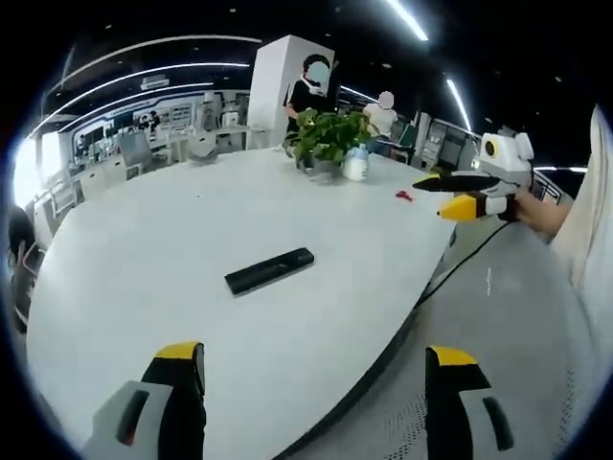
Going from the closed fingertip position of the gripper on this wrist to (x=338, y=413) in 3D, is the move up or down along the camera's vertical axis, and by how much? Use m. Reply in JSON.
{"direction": "down", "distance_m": 0.126}

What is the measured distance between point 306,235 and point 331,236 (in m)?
0.054

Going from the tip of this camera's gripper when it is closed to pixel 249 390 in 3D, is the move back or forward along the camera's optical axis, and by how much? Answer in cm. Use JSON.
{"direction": "forward", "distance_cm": 4.6}

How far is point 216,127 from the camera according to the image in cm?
267.1

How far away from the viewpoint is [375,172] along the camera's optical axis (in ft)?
3.189

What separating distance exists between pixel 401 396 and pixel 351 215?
0.438 m

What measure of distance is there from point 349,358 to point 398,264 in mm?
229

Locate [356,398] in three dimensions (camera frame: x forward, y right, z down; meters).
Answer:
(0.177, 0.044, 0.169)

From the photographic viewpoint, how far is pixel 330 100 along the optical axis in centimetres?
146.8

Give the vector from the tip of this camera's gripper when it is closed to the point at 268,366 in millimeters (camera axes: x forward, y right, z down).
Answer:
(75, -54, 87)

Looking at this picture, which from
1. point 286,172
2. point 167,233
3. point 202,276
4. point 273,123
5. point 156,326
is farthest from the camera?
point 273,123

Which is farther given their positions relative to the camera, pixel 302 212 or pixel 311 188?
pixel 311 188

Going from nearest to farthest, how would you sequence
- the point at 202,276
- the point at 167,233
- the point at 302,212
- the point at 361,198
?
the point at 202,276, the point at 167,233, the point at 302,212, the point at 361,198

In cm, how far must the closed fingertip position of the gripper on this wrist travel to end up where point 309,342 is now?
12.9

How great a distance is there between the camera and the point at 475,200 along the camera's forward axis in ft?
0.588

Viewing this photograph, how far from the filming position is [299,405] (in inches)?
6.49

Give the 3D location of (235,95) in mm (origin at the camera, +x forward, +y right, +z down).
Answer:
(3354, -1883, -3478)

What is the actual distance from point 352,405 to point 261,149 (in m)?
1.284

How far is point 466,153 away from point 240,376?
5.787m

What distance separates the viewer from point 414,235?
493 millimetres

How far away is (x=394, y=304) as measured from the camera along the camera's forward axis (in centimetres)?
29.9

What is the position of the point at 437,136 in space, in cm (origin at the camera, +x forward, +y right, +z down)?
(396.8, 309.8, -287.0)

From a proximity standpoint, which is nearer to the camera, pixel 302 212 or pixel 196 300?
pixel 196 300

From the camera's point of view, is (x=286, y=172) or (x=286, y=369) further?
(x=286, y=172)

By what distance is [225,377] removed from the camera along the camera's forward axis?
0.579ft

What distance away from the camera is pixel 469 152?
3.592m

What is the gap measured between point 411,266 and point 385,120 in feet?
7.181
